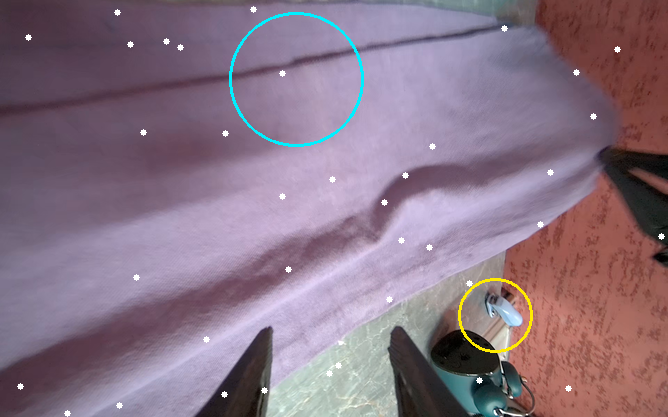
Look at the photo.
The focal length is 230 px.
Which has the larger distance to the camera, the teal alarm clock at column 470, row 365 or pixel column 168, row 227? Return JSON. {"value": "teal alarm clock at column 470, row 365"}
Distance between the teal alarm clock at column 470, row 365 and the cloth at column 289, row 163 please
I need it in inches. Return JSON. {"value_in": 13}
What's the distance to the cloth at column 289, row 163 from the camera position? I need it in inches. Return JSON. {"value_in": 6}
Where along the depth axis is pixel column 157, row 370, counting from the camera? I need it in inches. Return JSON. {"value_in": 6}
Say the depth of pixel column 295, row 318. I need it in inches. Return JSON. {"value_in": 8}
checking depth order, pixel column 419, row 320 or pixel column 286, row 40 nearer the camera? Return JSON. {"value": "pixel column 286, row 40"}
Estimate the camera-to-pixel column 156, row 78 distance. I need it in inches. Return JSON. {"value_in": 5}
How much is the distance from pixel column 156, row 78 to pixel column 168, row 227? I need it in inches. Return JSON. {"value_in": 3}
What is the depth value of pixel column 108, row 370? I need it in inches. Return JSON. {"value_in": 5}
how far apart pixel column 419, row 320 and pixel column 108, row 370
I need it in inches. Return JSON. {"value_in": 12}
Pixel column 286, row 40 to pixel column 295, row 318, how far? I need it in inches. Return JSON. {"value_in": 7}
